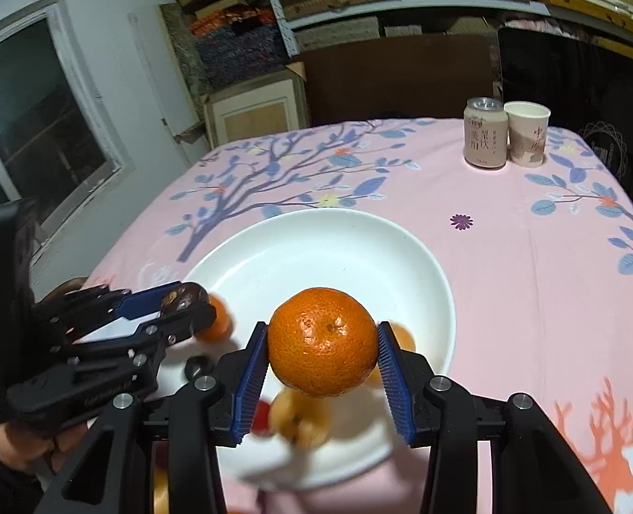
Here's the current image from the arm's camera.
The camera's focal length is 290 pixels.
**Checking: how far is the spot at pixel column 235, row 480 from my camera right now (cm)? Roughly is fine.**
16

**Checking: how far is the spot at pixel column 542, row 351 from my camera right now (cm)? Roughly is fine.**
16

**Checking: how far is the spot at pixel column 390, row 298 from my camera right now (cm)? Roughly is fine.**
23

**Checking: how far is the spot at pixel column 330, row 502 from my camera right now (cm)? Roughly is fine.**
14

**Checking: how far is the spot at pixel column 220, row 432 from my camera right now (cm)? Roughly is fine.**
6

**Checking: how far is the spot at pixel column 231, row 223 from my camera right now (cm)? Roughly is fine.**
40

